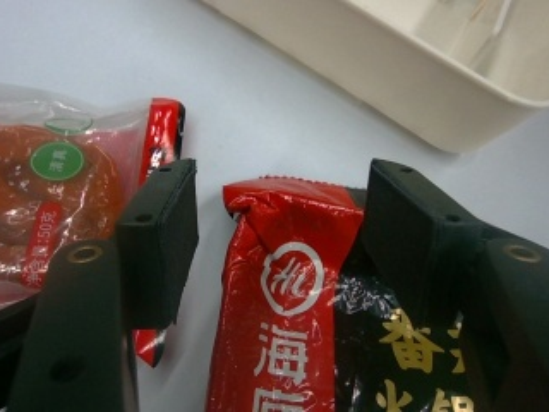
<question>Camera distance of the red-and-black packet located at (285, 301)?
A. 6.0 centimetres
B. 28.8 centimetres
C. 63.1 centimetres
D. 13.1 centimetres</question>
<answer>D.</answer>
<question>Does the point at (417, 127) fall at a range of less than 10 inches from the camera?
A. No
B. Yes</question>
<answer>B.</answer>
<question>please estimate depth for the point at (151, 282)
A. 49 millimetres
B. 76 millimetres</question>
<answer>B.</answer>
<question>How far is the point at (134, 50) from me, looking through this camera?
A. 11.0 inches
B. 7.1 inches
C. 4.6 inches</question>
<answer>B.</answer>
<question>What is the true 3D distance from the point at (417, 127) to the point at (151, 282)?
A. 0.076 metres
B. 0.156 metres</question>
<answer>B.</answer>
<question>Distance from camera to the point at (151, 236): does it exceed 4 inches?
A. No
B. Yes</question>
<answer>A.</answer>
